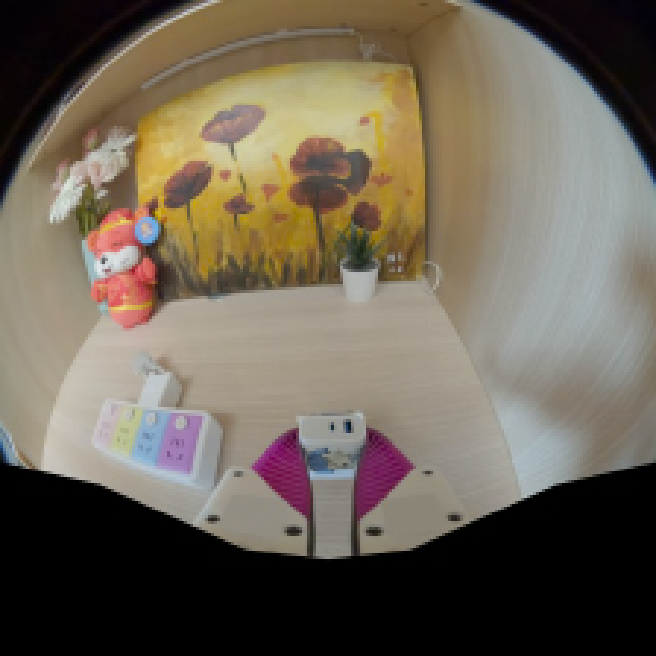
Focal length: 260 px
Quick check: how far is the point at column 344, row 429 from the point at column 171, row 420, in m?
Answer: approx. 0.189m
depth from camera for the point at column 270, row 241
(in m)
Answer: approx. 0.383m
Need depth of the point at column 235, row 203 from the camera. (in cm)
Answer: approx. 34.8cm
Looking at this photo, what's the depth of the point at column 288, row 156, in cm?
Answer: approx. 31.5cm
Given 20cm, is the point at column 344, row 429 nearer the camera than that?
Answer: yes
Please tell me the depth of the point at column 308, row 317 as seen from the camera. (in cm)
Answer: approx. 37.2cm
